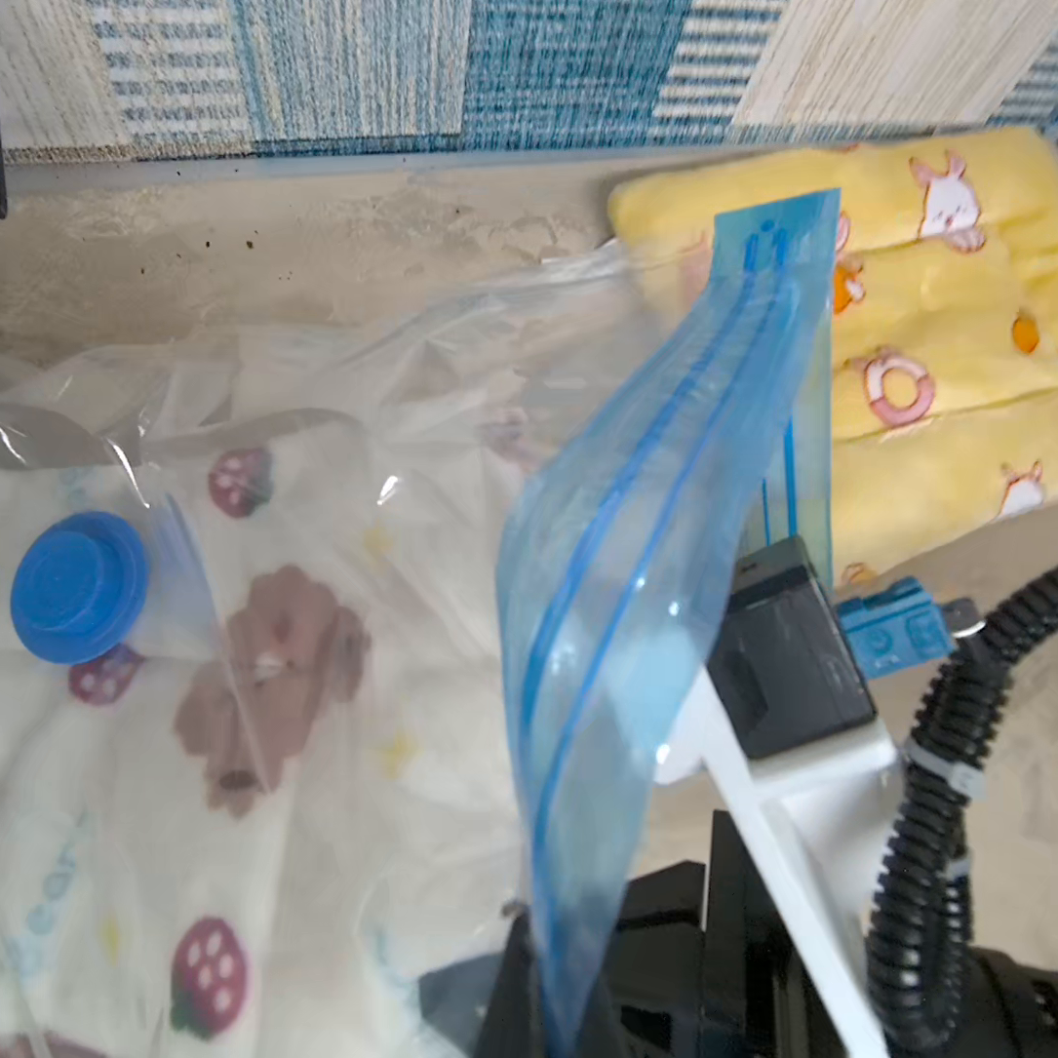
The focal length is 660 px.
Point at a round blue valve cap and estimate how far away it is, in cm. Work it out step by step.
Pixel: (78, 591)
Edge pixels: (20, 562), (138, 612)
Size in pixels = sqrt((138 - 20)^2 + (612 - 562)^2) = 128 px
Actual size ≈ 4.3 cm
Distance from the camera = focal length * actual size / size in pixels = 660 * 4.3 / 128 = 22.2 cm
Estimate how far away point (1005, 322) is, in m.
0.425
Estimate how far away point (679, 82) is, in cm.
43.7
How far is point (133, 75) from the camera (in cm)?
34.7
